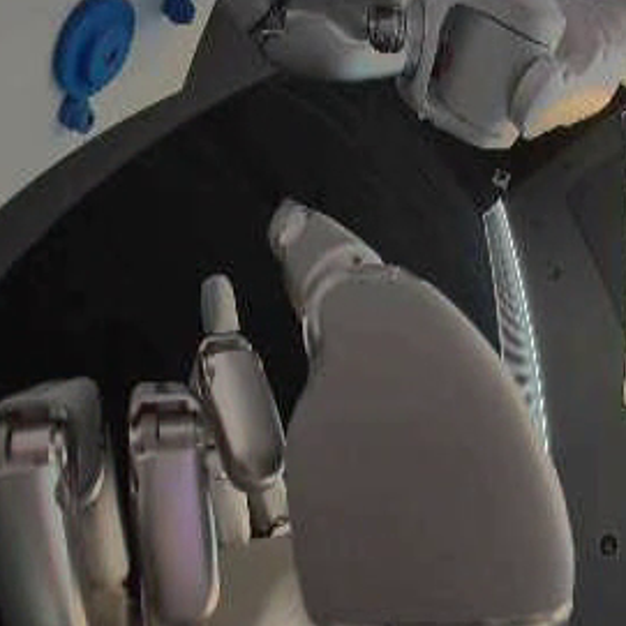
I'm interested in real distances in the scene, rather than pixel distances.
Operator: I'm wondering how far the point at (91, 174) is from the point at (63, 105). Roughly is fine. Use a full sentence.
Robot: The point at (63, 105) and the point at (91, 174) are 0.11 m apart.
Operator: Need to know the nearer one: the point at (114, 102) or the point at (75, 114). Use a full sentence.
Robot: Weighing the point at (114, 102) against the point at (75, 114) for camera distance, the nearer is the point at (75, 114).
Operator: Is the camera more than 0.3 m away from the point at (58, 142)?
Robot: No
Operator: How much farther into the scene does the point at (91, 174) lie than the point at (63, 105)? Roughly is fine. Use a full sentence.
Robot: With the point at (63, 105) set to zero depth, the point at (91, 174) sits at 0.10 m.
Operator: Tell me the distance from the camera to the point at (54, 139). Roughly is fine. Use a full sentence.
Robot: The z-distance from the camera to the point at (54, 139) is 0.16 m.
